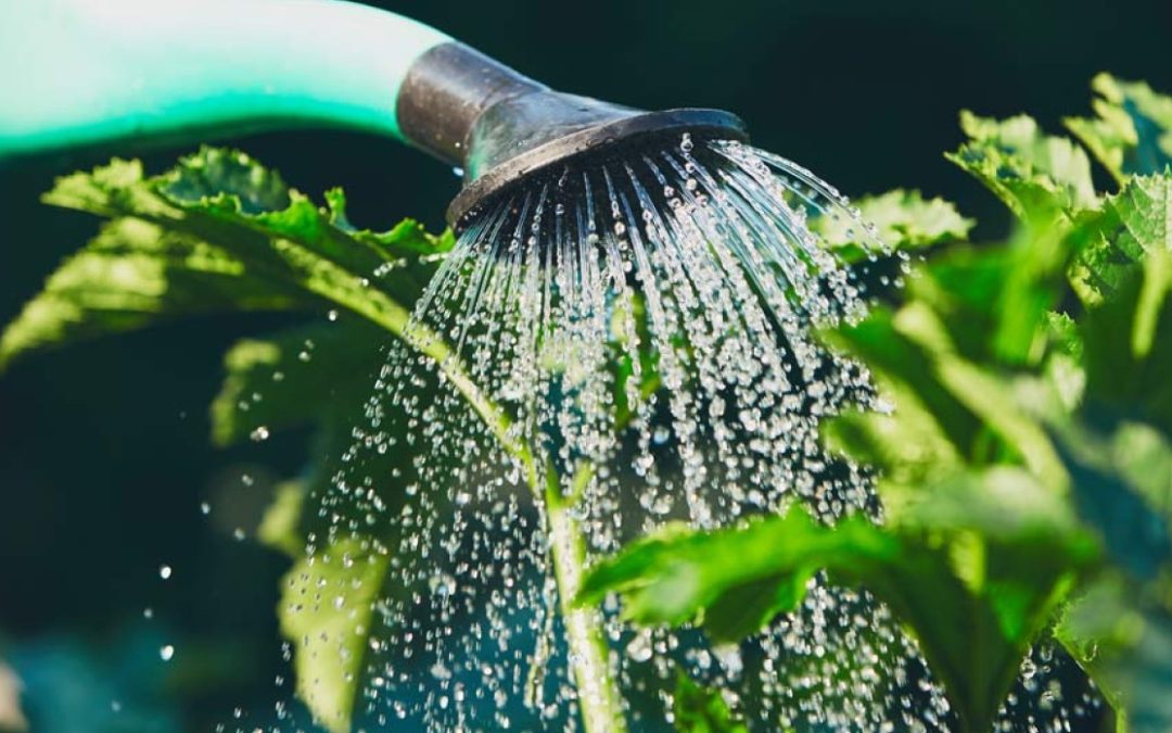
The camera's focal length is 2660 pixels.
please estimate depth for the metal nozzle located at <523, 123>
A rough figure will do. 72 centimetres.
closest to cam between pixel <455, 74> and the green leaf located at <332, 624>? Pixel <455, 74>.
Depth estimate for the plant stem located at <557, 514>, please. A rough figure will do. 81 centimetres.
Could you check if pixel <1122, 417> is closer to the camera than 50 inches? Yes.
